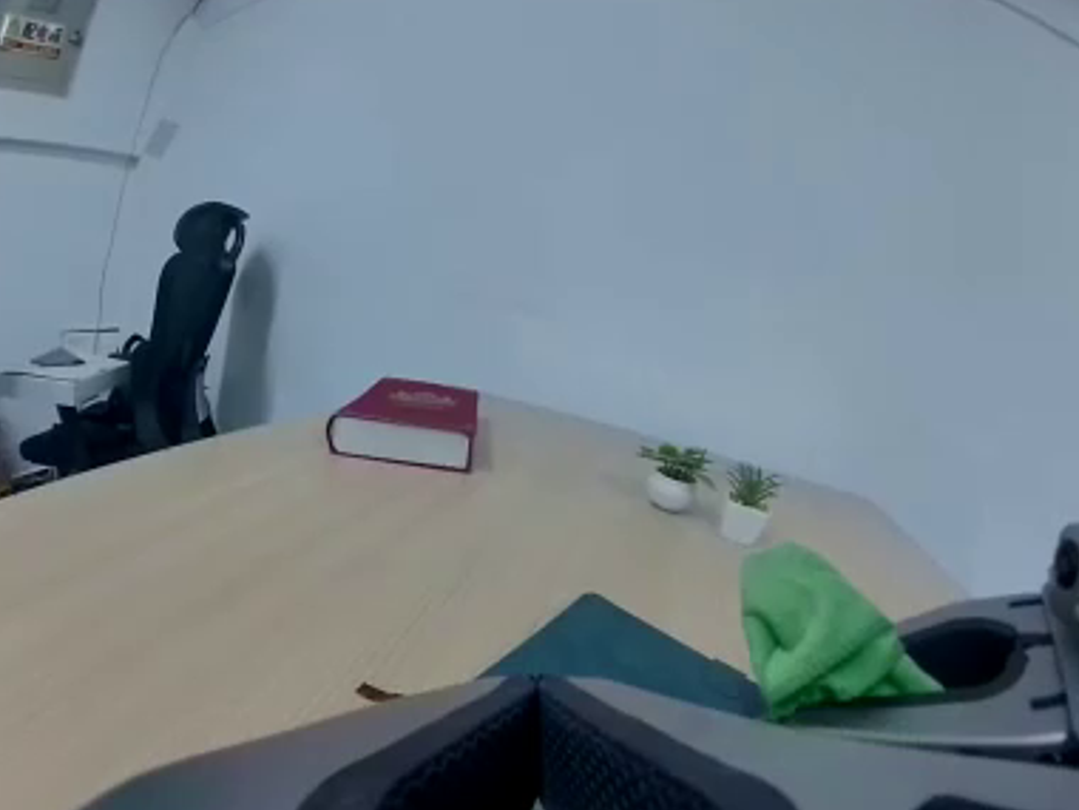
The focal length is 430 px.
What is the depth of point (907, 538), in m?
0.602
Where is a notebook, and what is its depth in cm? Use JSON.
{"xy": [594, 646], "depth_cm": 24.8}
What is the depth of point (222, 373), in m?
1.383
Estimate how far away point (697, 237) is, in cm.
83.3
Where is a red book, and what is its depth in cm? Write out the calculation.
Pixel: (404, 422)
Endpoints: (335, 412), (476, 432)
Apparent size = √((476 - 335)² + (432 - 412)²) = 142 px
Physical size ≈ 17.0 cm
Depth = focal length × physical size / apparent size = 430 × 17.0 / 142 = 51.5 cm
